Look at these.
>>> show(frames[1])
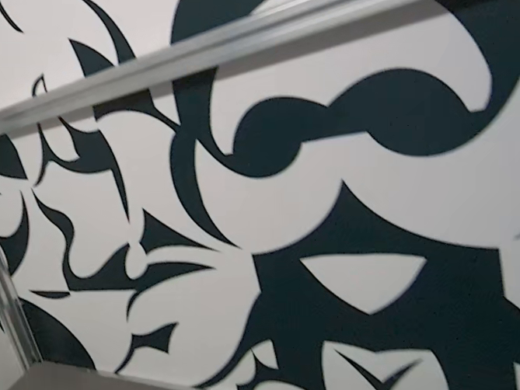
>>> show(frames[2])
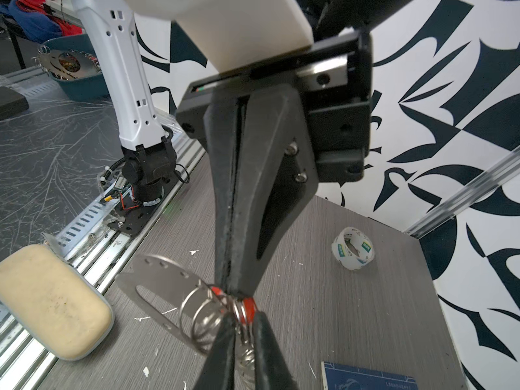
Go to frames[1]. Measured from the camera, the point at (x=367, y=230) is 58 centimetres away.
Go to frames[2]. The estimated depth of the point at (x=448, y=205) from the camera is 67 centimetres.
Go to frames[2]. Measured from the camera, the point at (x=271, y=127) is 9 centimetres away.
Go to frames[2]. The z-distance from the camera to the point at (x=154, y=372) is 31 centimetres.
